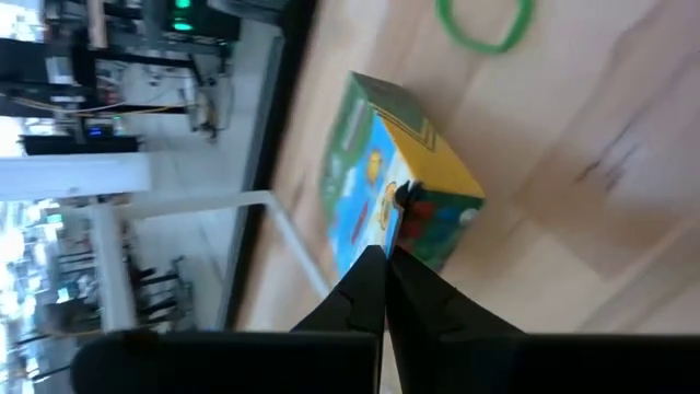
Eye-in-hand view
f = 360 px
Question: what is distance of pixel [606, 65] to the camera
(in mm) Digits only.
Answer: 118

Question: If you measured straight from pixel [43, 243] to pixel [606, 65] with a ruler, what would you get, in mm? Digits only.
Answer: 6435

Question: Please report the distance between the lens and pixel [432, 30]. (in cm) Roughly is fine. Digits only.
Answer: 17

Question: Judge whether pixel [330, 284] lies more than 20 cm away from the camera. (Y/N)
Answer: Y

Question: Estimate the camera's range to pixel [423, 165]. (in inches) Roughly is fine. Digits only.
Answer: 4

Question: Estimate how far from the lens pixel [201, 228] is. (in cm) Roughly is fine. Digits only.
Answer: 404

